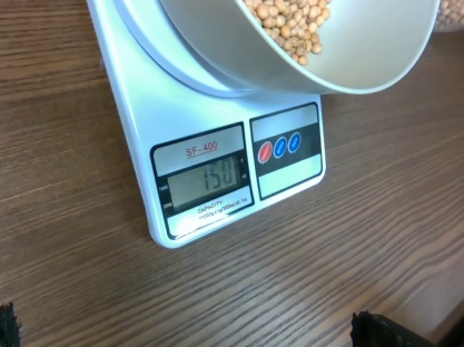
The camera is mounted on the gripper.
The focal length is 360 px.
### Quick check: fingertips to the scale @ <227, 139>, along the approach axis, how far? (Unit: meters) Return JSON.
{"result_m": 0.142}

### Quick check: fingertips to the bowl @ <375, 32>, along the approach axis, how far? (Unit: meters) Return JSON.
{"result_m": 0.152}

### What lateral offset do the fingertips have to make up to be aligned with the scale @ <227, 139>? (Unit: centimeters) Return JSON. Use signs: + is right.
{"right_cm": 2.0}

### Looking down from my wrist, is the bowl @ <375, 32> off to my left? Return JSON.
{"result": false}

